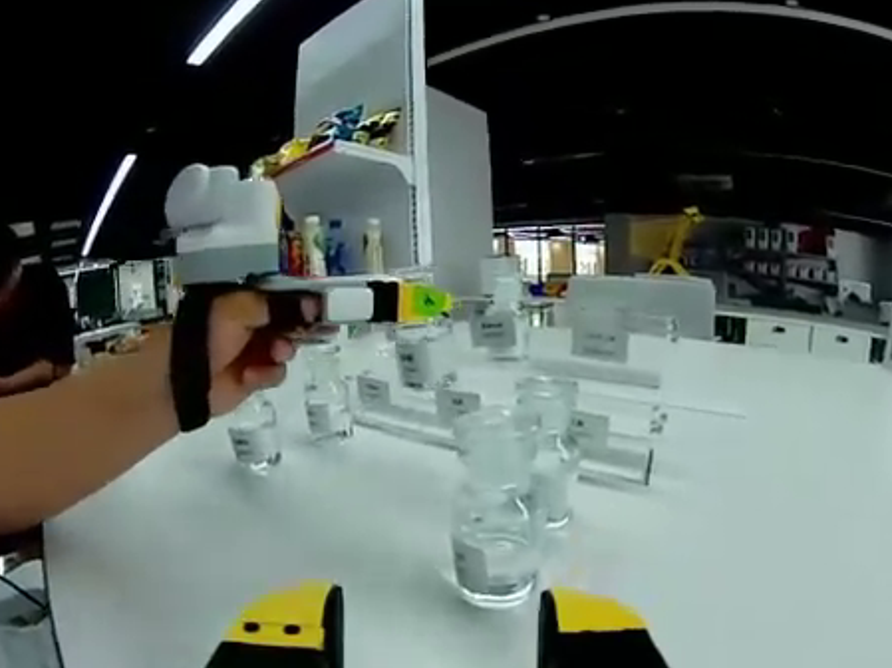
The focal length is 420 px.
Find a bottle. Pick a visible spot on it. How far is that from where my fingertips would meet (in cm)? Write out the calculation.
Where the fingertips would meet: at (478, 560), depth ≈ 12.8 cm
Bottle: at (495, 535), depth ≈ 17.6 cm
Forward = object depth - fingertip depth = 17.6 - 12.8 = 4.8 cm
Right of the fingertips ≈ 1.2 cm
Down from the fingertips ≈ 0.9 cm
Straight-line distance = √(forward² + right² + down²) = √(4.8² + 1.2² + 0.9²) = 5.0 cm
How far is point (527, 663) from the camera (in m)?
0.148
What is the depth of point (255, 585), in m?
0.197
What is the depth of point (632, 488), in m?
0.287
